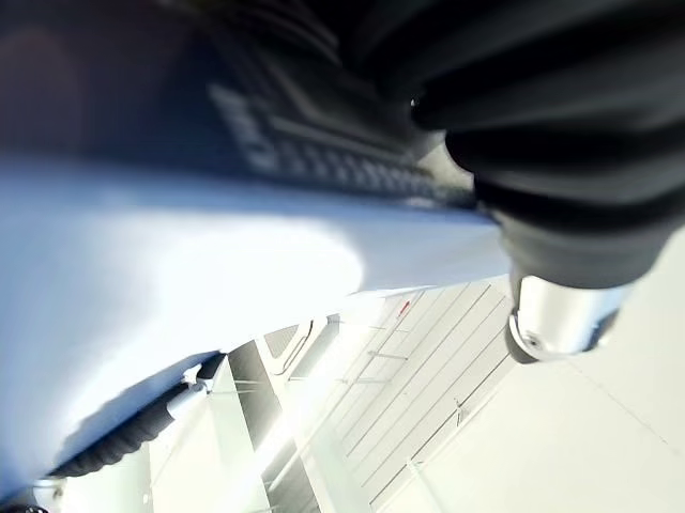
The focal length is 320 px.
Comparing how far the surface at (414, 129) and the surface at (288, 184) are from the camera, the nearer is the surface at (288, 184).
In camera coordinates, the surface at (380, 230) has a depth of six centimetres.
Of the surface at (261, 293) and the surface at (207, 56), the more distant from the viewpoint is the surface at (261, 293).
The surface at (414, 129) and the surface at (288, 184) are four centimetres apart.
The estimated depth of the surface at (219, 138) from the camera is four centimetres.
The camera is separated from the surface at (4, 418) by seven centimetres.
